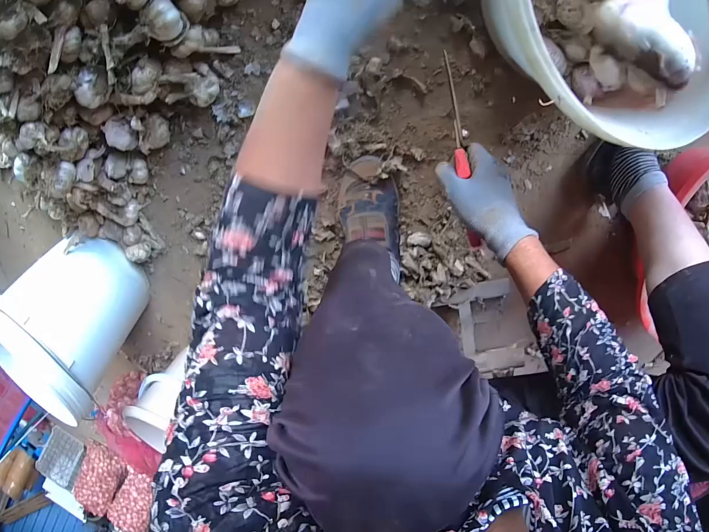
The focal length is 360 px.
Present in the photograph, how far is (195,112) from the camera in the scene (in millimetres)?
490

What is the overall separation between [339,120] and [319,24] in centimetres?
28.6

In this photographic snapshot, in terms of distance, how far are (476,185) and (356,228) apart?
0.704ft

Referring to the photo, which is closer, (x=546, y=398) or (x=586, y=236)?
(x=546, y=398)

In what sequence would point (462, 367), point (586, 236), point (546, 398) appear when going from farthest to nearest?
point (586, 236)
point (546, 398)
point (462, 367)

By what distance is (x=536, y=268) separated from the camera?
323 mm

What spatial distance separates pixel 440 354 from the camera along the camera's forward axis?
205 millimetres

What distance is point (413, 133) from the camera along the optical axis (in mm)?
476

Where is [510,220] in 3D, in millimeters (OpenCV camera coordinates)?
(158, -45, 337)

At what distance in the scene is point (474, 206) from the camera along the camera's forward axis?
35.1 centimetres

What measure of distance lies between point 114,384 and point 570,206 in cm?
139.3

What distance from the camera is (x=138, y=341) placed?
3.214 feet

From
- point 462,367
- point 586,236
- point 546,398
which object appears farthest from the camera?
point 586,236

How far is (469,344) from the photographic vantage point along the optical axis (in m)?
0.611

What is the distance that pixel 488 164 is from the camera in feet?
1.169

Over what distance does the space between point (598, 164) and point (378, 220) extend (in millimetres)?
340

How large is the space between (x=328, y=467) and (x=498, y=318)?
0.605m

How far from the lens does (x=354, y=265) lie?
0.329 m

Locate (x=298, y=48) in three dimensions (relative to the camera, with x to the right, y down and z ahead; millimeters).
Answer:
(-37, -140, 199)

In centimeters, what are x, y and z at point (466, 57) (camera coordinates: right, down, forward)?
(14.8, -27.4, 39.8)

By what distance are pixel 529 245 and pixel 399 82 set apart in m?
0.274
